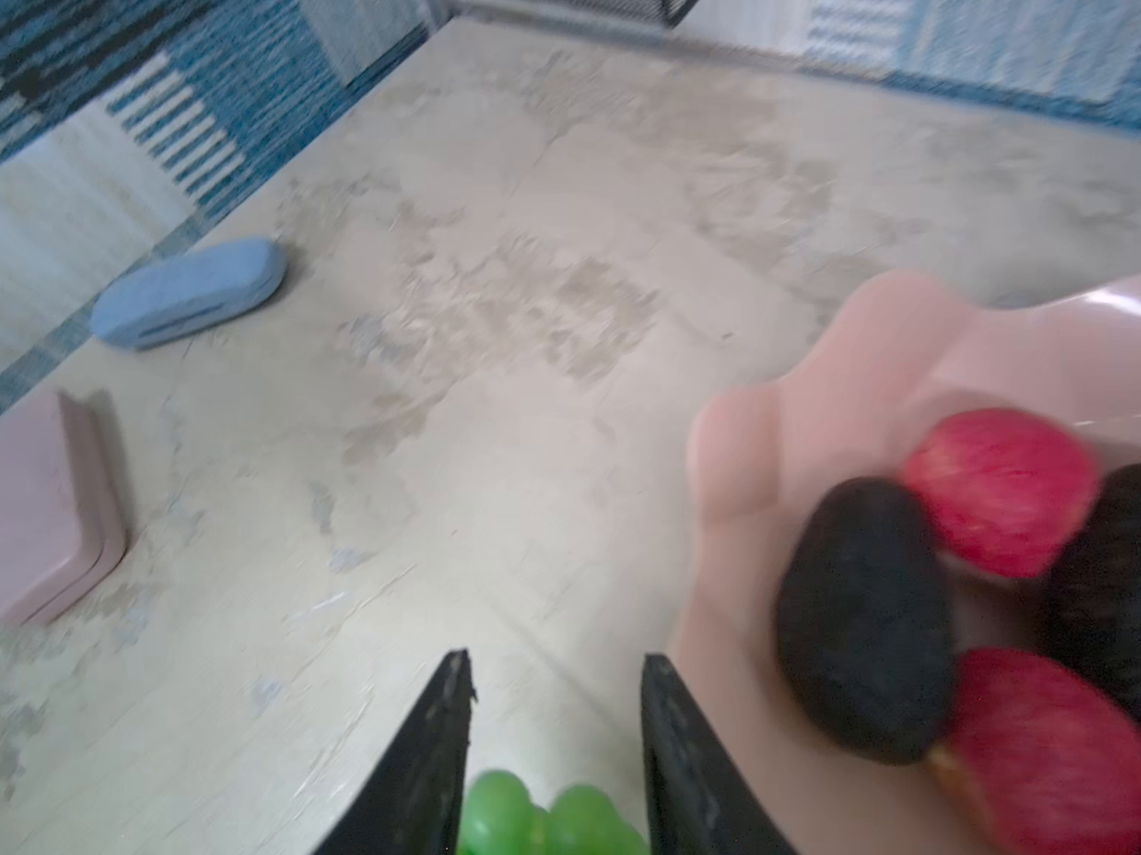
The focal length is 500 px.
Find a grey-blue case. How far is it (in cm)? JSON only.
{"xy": [182, 293], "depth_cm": 37.9}
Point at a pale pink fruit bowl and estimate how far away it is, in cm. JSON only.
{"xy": [1136, 361], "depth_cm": 18.4}
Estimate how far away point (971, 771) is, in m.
0.15
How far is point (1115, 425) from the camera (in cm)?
19.2
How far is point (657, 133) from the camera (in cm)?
39.8
